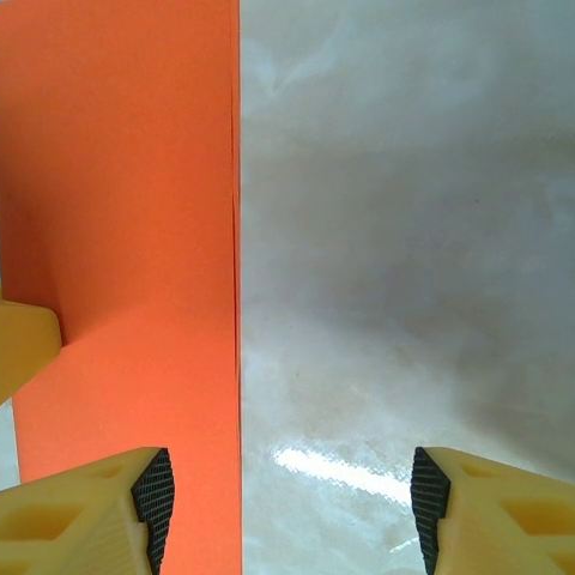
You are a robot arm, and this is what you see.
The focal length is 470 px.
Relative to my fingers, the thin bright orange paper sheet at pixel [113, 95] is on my left.
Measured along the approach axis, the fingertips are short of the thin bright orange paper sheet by 9 cm.
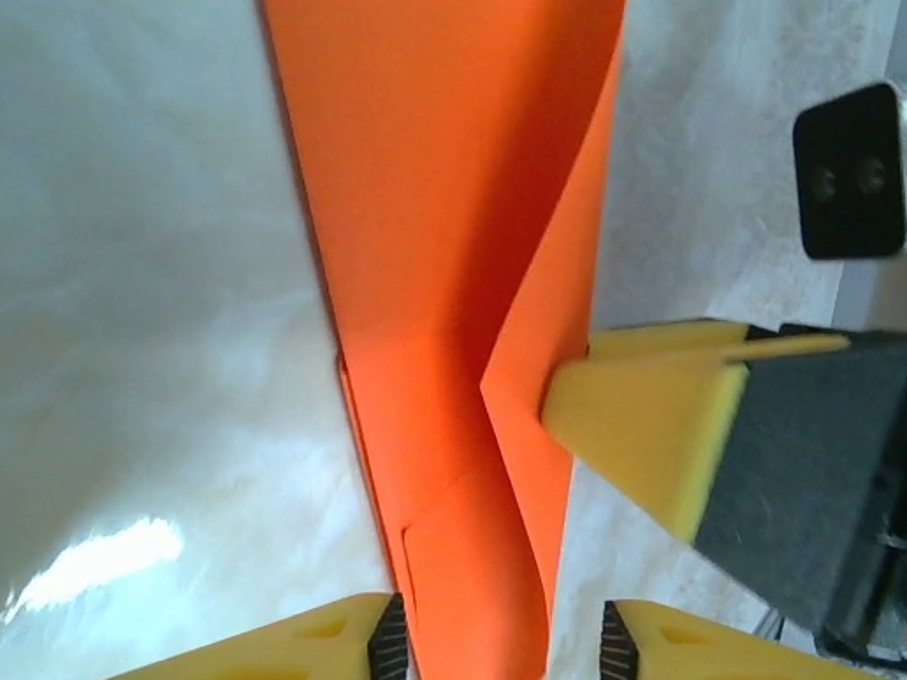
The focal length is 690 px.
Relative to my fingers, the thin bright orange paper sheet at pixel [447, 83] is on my left.
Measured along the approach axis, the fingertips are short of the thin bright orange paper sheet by 7 cm.
